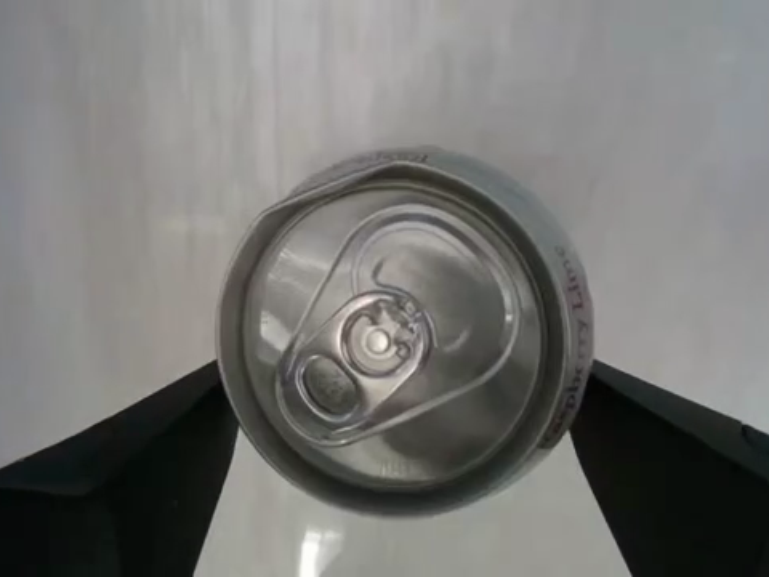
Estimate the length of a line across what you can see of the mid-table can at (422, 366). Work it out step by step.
Real size ≈ 6.0 cm
Edges: (325, 172), (486, 494)
Size in the image = √((486 - 325)² + (494 - 172)²) = 360 px
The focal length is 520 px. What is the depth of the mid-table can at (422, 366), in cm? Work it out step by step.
Distance = focal length · real size / size in the image = 520 · 6.0 / 360 = 8.7 cm
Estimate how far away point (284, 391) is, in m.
0.090
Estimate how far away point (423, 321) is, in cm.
8.5
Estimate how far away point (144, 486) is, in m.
0.068
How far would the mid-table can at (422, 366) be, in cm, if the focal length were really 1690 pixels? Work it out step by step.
Distance = focal length · real size / size in the image = 1690 · 6.0 / 360 = 28.2 cm
